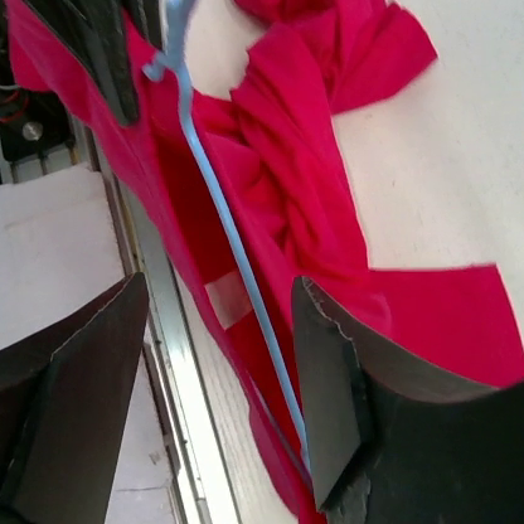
To be level with the red cloth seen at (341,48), the gripper must still advance 0.272 m.
The left/right gap between the gripper fingers and the red cloth measures 0.084 m to the right.
